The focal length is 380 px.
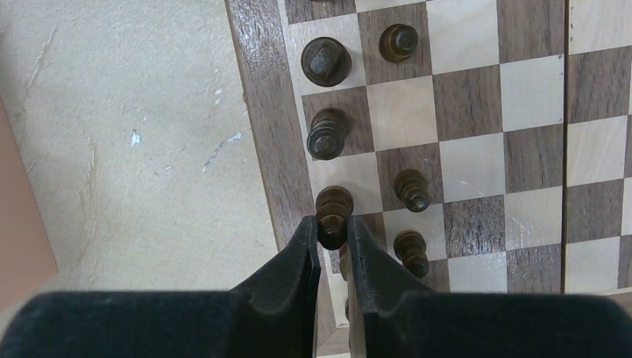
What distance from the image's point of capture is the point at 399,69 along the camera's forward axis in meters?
0.168

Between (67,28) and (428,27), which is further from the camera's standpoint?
(67,28)

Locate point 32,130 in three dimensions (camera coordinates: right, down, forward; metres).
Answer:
(-0.153, -0.026, 0.213)

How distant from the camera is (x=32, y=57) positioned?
202 millimetres

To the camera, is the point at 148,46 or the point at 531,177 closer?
the point at 531,177

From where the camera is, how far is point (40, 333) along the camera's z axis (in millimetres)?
33

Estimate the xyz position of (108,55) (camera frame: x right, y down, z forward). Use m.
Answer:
(-0.105, -0.063, 0.199)

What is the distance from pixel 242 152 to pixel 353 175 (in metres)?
0.065

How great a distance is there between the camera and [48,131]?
212 millimetres

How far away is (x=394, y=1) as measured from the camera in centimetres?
16.0

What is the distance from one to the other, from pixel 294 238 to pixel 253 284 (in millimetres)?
33

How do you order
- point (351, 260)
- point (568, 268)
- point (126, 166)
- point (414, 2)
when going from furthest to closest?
point (126, 166)
point (568, 268)
point (414, 2)
point (351, 260)

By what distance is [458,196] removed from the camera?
0.594 ft

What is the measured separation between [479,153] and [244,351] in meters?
0.166

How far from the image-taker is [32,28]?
198 millimetres

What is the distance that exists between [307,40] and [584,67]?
12.3 cm

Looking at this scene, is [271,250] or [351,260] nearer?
[351,260]

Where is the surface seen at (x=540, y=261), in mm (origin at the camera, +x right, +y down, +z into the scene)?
(115, 42, 187)

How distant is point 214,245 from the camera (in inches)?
8.87

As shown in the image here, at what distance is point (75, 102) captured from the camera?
20.7 cm

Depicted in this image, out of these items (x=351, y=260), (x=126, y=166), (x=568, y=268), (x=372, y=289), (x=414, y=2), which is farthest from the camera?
(x=126, y=166)

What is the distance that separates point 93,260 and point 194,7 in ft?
0.517

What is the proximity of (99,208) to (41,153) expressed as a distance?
1.63 inches
